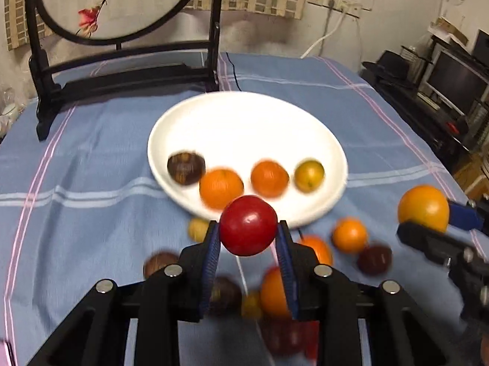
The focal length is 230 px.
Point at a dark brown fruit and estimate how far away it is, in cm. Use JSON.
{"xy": [185, 166], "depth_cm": 24.2}
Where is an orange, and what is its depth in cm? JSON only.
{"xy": [220, 186], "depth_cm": 21.8}
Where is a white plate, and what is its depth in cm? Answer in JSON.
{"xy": [236, 130], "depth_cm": 34.2}
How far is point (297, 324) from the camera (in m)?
0.142
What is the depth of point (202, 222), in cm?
21.0
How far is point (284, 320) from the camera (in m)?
0.144
